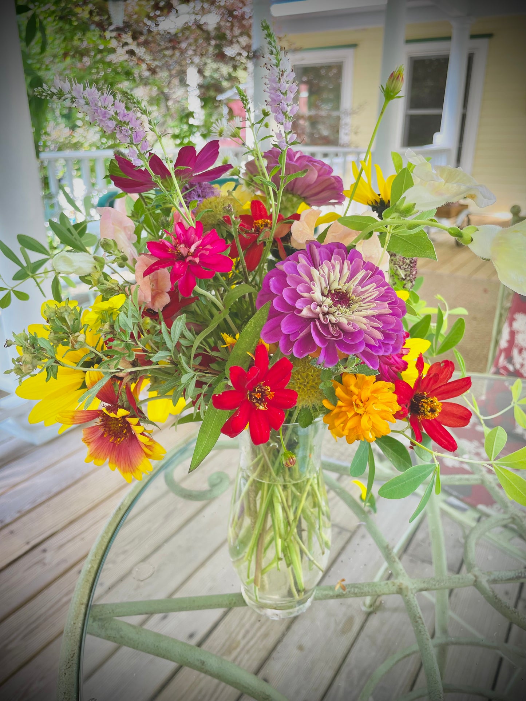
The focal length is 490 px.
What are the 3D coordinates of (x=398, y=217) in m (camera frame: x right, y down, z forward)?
(0.11, -0.11, 0.39)

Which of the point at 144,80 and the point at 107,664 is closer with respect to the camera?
the point at 107,664

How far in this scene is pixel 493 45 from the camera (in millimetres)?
5809

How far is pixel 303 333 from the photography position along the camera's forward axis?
352mm

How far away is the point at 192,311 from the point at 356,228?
0.17 metres

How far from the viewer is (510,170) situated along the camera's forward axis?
609cm

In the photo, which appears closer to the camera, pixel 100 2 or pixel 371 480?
pixel 371 480

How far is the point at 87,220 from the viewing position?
0.51m

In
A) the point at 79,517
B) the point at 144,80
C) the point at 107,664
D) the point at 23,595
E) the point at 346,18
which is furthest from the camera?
the point at 346,18

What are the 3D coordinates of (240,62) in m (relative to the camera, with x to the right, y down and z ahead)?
(-0.18, -2.35, 3.96)

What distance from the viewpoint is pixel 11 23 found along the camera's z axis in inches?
59.0

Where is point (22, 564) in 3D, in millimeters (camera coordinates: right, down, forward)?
(-645, 574, 1302)

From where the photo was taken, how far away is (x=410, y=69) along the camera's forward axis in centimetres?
644

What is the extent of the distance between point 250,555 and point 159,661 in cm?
17

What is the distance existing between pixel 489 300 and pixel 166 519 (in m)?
3.51

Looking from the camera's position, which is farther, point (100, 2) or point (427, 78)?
point (427, 78)

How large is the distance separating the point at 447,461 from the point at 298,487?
2.41 ft

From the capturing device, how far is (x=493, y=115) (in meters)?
6.06

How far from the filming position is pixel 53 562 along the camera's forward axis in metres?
1.29

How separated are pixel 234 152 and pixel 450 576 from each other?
14.9 ft

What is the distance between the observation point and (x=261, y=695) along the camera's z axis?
1.79 ft

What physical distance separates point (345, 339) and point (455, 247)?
5411 millimetres

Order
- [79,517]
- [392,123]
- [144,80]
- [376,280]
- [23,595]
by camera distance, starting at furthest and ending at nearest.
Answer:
1. [144,80]
2. [392,123]
3. [79,517]
4. [23,595]
5. [376,280]
